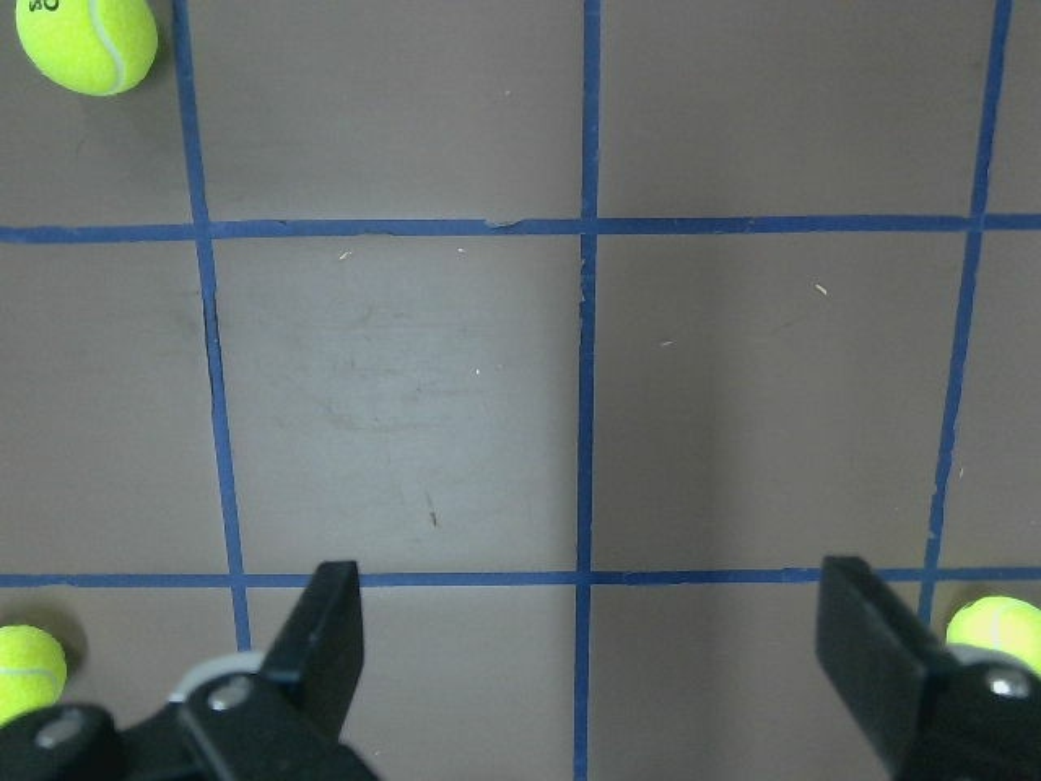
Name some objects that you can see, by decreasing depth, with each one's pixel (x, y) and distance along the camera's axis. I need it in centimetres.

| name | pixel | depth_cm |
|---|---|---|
| yellow tennis ball | [33, 664] | 49.0 |
| yellow tennis ball | [1010, 625] | 48.0 |
| yellow tennis ball | [91, 47] | 39.1 |

